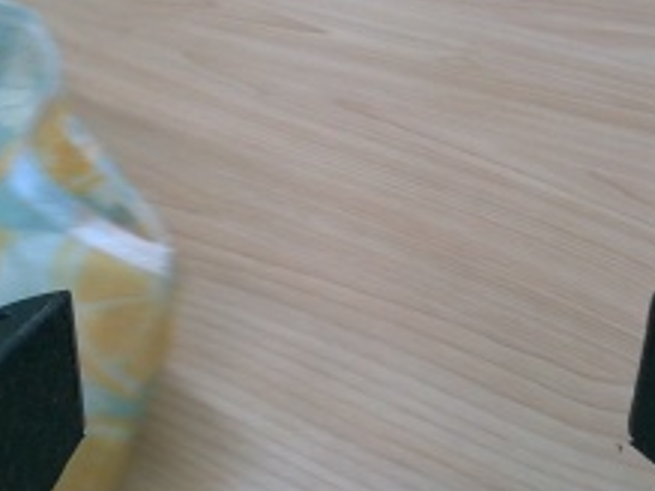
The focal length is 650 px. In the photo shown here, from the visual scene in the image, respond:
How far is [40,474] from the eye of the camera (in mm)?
81

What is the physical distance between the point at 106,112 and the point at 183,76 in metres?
0.044

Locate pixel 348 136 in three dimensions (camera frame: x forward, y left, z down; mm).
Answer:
(288, -9, -47)

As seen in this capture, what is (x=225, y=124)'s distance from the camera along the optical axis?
0.296 meters

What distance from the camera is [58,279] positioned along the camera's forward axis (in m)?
0.150

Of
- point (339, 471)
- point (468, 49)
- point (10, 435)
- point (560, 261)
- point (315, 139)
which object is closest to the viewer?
point (10, 435)

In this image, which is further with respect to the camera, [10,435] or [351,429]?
[351,429]

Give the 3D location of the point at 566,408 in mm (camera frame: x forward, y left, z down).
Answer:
(195, -71, 49)

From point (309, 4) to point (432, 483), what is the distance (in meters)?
0.283

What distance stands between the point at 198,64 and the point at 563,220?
19.2 cm

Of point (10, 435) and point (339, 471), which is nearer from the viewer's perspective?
point (10, 435)

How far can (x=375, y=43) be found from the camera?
1.121 ft

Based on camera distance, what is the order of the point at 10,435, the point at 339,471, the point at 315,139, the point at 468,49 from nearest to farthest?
the point at 10,435 → the point at 339,471 → the point at 315,139 → the point at 468,49

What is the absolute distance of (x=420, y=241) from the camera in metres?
0.244

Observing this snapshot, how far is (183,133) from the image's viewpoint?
0.291 m

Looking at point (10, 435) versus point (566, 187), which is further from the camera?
point (566, 187)

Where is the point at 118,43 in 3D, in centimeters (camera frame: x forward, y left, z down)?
(34.7, 11.2, -10.7)

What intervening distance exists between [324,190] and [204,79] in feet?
0.334

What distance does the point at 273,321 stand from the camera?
8.59 inches

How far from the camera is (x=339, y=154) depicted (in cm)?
28.0

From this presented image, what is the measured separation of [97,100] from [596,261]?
0.762 feet

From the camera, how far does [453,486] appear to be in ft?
0.586

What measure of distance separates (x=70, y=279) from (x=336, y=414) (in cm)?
8.8
